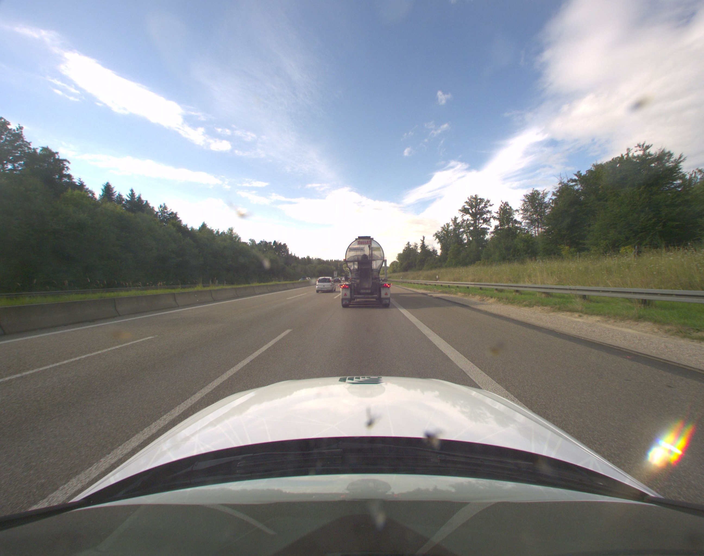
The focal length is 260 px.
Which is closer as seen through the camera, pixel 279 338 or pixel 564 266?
pixel 279 338

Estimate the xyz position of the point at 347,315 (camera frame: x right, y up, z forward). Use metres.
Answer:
(-0.37, -1.51, 10.44)

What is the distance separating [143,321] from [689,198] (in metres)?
57.0

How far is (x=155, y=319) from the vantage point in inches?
405

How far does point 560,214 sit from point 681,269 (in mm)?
45918

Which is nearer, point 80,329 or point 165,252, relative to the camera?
point 80,329

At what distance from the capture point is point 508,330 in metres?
7.07

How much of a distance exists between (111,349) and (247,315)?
5.33 metres

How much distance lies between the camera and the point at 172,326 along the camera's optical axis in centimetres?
877

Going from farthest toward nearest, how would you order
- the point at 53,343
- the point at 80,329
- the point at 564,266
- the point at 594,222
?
the point at 594,222 → the point at 564,266 → the point at 80,329 → the point at 53,343

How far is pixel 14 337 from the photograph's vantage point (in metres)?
7.42

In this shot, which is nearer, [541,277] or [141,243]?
[541,277]

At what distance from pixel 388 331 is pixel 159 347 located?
5.44m

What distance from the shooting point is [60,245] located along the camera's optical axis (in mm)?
27307

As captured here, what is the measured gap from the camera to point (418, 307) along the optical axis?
40.5 ft

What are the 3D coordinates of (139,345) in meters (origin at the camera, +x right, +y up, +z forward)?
(-5.06, -1.59, 6.13)

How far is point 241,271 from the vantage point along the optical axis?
69.3m

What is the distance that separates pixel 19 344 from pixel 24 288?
97.5 feet

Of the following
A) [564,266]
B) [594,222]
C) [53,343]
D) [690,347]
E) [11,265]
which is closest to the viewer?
[690,347]

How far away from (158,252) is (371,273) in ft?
140

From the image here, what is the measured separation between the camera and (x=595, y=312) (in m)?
8.27

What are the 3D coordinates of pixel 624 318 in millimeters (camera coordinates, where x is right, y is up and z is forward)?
(7438, -1138, 7312)

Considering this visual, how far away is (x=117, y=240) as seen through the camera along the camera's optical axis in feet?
124
